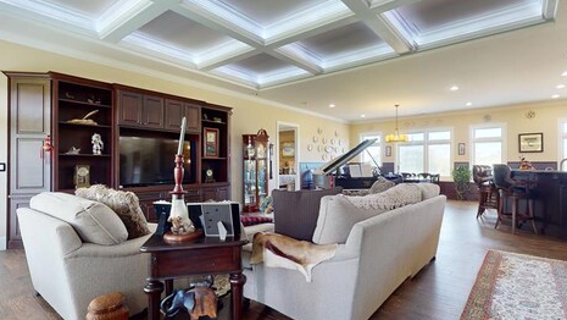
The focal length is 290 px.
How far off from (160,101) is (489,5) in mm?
4914

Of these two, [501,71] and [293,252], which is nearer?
[293,252]

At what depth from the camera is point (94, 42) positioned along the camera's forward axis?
13.5 ft

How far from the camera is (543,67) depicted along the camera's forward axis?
4.78 metres

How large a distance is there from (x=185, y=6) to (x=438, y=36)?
11.1 ft

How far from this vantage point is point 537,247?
3.68 m

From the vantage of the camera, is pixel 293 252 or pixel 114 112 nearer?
pixel 293 252

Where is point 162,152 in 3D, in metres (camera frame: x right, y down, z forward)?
(-2.14, -0.13, 5.24)

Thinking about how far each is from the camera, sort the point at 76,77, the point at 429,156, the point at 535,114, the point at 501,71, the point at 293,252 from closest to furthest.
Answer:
1. the point at 293,252
2. the point at 76,77
3. the point at 501,71
4. the point at 535,114
5. the point at 429,156

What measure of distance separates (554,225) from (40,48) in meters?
8.05

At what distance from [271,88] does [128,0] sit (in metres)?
3.34

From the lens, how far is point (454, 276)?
2.79m

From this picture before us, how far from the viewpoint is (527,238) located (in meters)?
4.10

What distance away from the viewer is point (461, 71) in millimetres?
5027

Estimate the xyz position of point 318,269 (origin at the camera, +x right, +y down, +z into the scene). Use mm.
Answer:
(228, 689, 1787)

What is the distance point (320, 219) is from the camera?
1929 mm

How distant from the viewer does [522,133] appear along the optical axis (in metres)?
7.75

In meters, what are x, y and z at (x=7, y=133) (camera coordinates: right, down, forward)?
(-3.56, -0.33, 3.91)

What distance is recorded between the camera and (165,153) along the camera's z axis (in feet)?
17.3

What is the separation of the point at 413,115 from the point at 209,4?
8006 mm

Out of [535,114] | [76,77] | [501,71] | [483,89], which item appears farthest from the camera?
[535,114]

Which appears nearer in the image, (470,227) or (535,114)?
(470,227)

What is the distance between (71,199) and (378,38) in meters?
4.16
